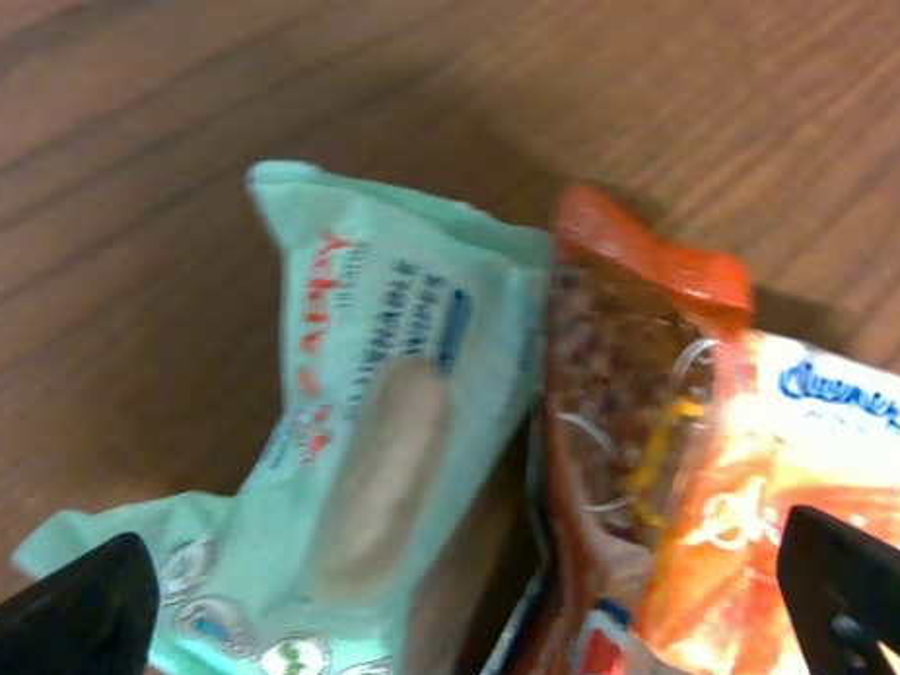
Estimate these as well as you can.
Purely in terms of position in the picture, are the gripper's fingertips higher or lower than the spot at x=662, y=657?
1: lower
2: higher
2
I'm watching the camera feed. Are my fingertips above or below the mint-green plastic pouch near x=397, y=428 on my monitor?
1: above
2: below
2
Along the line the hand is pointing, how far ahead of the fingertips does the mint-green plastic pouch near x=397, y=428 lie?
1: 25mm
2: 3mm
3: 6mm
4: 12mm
1
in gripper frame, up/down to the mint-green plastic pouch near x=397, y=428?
up: 11mm
